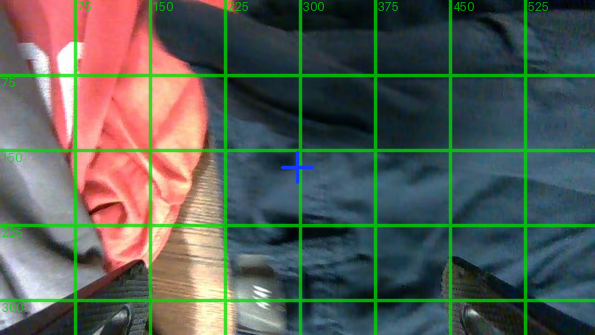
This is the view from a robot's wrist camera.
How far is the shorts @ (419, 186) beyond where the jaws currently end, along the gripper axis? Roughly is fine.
around 80 mm
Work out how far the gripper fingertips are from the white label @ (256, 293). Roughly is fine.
around 108 mm
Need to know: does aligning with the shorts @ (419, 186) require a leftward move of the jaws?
no
